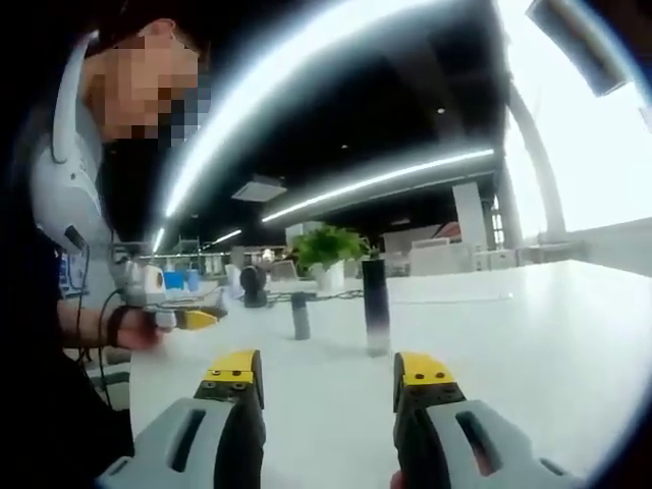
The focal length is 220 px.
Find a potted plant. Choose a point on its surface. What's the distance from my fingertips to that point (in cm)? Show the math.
Where the fingertips would meet: pixel (354, 339), depth ≈ 12.8 cm
Potted plant: pixel (322, 249), depth ≈ 96.8 cm
Forward = object depth - fingertip depth = 96.8 - 12.8 = 84.0 cm
Right of the fingertips ≈ -7.3 cm
Down from the fingertips ≈ -6.5 cm
Total distance = √(forward² + right² + down²) = √(84.0² + (-7.3)² + (-6.5)²) = 84.6 cm
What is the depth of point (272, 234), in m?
5.217
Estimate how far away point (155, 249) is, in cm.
404.7
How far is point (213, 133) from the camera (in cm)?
213.2
